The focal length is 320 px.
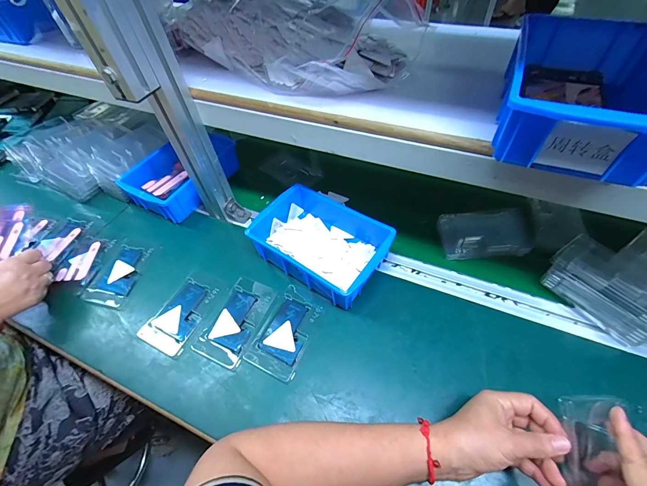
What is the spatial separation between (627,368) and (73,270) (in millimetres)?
821

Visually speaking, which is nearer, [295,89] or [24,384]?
[295,89]

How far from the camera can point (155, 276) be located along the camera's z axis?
52.1cm

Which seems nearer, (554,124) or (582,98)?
(554,124)

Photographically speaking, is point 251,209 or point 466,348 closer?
point 466,348

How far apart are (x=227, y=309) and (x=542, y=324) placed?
1.487 ft

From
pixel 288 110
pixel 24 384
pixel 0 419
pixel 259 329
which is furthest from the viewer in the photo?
pixel 24 384

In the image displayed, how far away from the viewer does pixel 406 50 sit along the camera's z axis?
43.9cm

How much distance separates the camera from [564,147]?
264 mm

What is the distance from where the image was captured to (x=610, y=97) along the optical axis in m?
0.35

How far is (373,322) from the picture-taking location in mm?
454

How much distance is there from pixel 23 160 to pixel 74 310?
412 millimetres

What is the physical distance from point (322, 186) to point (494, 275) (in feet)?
1.11

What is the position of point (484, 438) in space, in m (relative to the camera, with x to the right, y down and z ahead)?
(0.151, 0.183, 0.294)

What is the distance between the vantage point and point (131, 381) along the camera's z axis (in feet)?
1.38

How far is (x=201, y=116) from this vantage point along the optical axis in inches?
18.22

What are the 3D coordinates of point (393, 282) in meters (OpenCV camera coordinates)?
(0.109, 0.061, 0.488)

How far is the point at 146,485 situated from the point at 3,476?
1.808ft

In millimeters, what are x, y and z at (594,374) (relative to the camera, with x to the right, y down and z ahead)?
(332, 161, 385)

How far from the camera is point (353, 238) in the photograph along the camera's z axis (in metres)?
0.54

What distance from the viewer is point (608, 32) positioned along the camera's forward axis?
12.87 inches

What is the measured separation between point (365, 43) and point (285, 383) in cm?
46.2

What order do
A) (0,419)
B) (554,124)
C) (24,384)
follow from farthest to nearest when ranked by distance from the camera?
(24,384) > (0,419) > (554,124)
